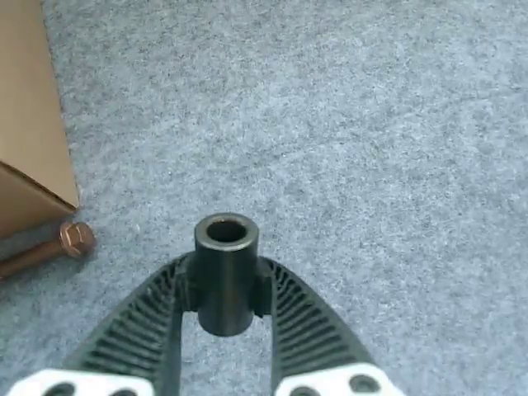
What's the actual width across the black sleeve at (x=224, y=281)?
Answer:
Looks like 1.9 cm.
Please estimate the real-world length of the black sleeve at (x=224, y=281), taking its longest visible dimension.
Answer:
4.0 cm or so.
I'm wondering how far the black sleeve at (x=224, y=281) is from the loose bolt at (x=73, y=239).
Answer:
That's roughly 11.8 cm.
